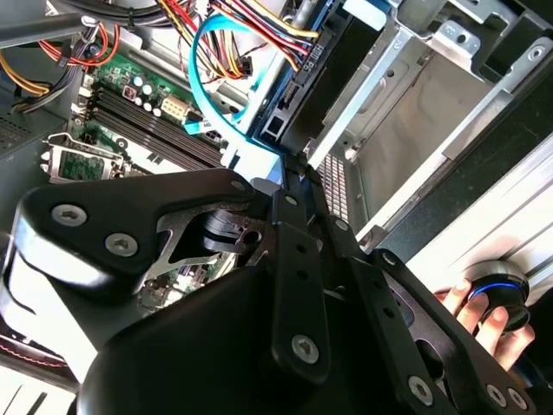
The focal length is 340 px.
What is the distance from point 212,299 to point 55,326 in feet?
0.105

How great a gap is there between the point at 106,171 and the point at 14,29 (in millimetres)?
163

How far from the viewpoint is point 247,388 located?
0.060 metres

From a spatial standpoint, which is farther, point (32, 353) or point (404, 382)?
point (32, 353)

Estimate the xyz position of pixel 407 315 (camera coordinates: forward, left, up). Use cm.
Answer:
(10.8, -4.1, -3.4)

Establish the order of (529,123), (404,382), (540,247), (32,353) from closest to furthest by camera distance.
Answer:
(404,382)
(529,123)
(32,353)
(540,247)

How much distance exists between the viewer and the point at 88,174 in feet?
1.195

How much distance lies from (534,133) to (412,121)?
11.7 cm

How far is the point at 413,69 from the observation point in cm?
28.1

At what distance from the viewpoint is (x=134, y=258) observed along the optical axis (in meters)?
0.070

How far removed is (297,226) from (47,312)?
67 mm

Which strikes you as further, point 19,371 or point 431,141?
point 19,371

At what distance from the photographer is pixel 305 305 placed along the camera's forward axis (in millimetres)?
75

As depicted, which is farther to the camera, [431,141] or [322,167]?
[322,167]

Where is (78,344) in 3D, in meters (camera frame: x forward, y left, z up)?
(0.064, 0.037, -0.026)

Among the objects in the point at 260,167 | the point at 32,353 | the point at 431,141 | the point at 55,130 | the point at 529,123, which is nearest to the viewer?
the point at 529,123

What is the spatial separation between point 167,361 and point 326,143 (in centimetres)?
12.8

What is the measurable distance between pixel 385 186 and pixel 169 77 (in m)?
0.210

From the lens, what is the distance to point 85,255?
0.213 feet

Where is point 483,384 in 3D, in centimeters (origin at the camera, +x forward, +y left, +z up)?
(8.3, -5.0, -4.3)

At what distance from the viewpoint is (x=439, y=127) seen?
20.1 cm

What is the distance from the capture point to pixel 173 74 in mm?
304

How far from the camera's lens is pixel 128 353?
0.056 m
